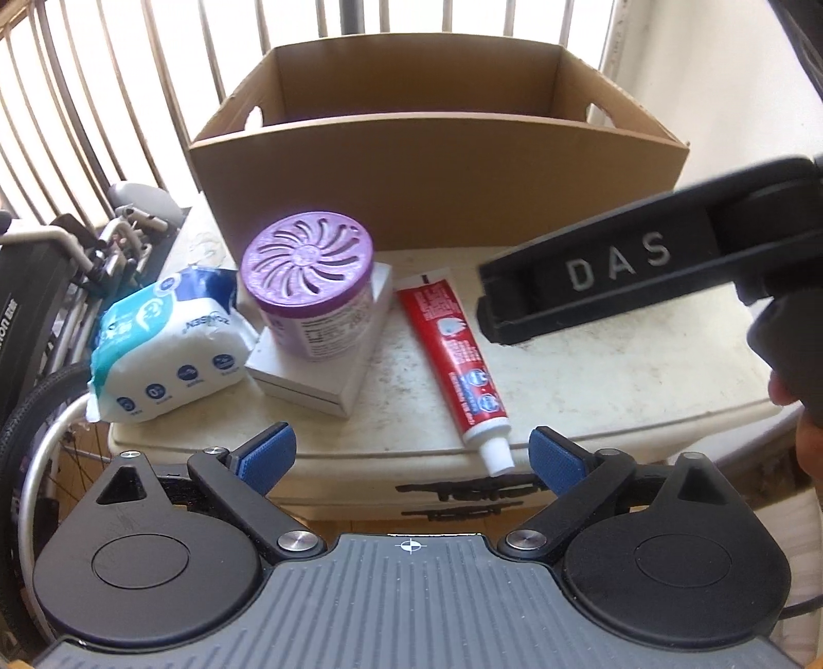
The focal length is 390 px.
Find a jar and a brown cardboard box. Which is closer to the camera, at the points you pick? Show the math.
Jar: pixel (307, 270), depth ~ 17.1 cm
Brown cardboard box: pixel (438, 138), depth ~ 21.1 cm
Compare the depths: 17.1 < 21.1
Answer: jar
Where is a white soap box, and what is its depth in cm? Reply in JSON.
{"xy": [327, 386], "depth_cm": 19.3}
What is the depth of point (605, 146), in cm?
21.5
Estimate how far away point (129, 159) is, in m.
0.66
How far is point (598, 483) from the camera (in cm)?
7.8
